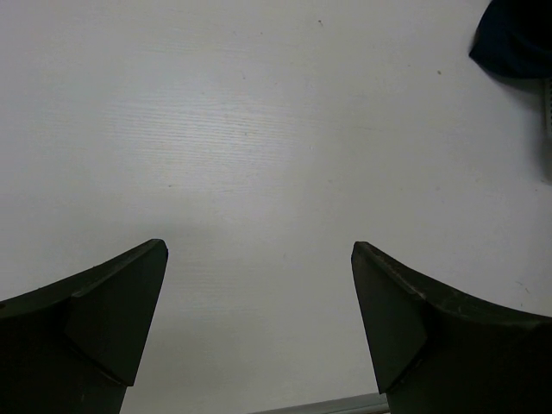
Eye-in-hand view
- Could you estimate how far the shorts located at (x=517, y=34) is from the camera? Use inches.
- It's roughly 20.5 inches from the lens.
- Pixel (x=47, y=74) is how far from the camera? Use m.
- I'd say 0.372 metres.
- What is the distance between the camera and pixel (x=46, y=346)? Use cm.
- 7.2 centimetres.
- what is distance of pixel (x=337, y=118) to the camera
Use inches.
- The depth is 18.5 inches.
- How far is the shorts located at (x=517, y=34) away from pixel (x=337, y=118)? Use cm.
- 33.0 centimetres or so.
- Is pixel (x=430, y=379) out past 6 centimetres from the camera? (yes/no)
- yes
